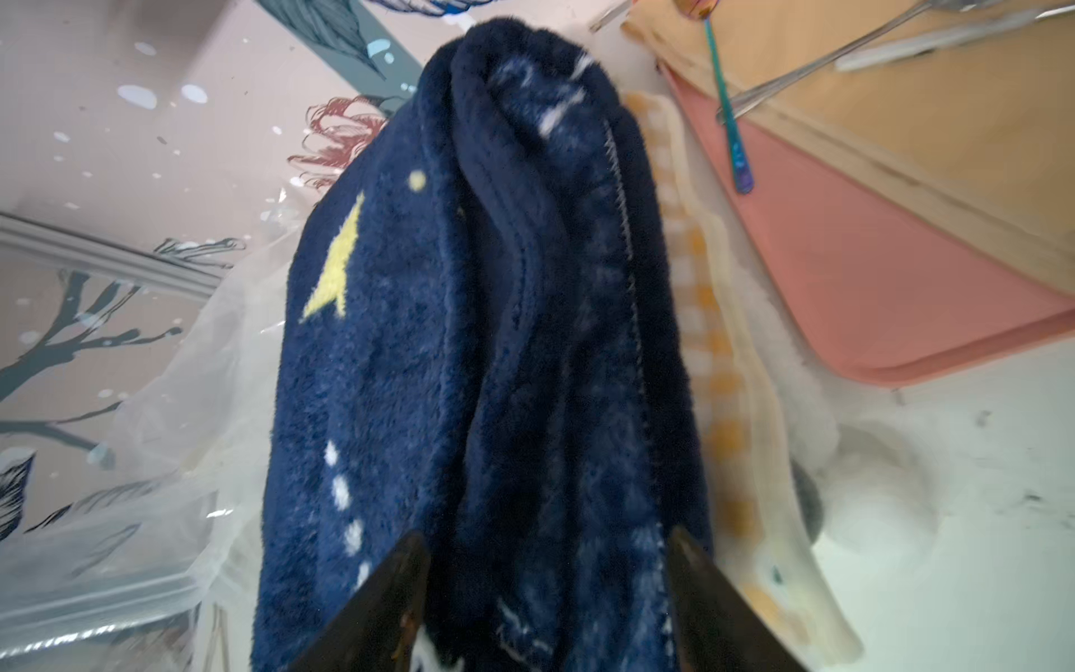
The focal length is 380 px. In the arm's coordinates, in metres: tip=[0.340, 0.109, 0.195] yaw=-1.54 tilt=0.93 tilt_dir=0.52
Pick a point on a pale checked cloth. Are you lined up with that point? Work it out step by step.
Pale checked cloth: at (705, 324)
Going straight down, the gripper lands at: (580, 534)
Offset right in the image: about 0.031 m
Offset up in the image: about 0.077 m
Image right, in the arm's axes = (cos(yaw), sin(yaw)) = (cos(-1.54), sin(-1.54)) = (0.031, -1.000)
Image up, in the arm's axes = (-sin(yaw), cos(yaw)) = (1.000, 0.031)
Move = offset right * image right + offset up * image up = 0.031 * (0.031, -1.000) + 0.077 * (1.000, 0.031) = (0.078, -0.029) m
Target = tip + move = (0.340, 0.109) + (0.078, -0.029) = (0.418, 0.080) m
Distance to move = sqrt(0.078^2 + (-0.029)^2) = 0.083 m
Lined up (within 0.02 m)? 0.083 >= 0.02, so no
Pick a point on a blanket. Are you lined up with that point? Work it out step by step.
Blanket: at (378, 350)
Going straight down, the gripper lands at: (580, 534)
Offset right in the image: about -0.101 m
Offset up in the image: about 0.066 m
Image right, in the arm's axes = (cos(yaw), sin(yaw)) = (cos(-1.54), sin(-1.54)) = (0.031, -1.000)
Image up, in the arm's axes = (-sin(yaw), cos(yaw)) = (1.000, 0.031)
Move = offset right * image right + offset up * image up = -0.101 * (0.031, -1.000) + 0.066 * (1.000, 0.031) = (0.063, 0.103) m
Target = tip + move = (0.340, 0.109) + (0.063, 0.103) = (0.403, 0.212) m
Distance to move = sqrt(0.063^2 + 0.103^2) = 0.121 m
Lined up (within 0.02 m)? 0.121 >= 0.02, so no
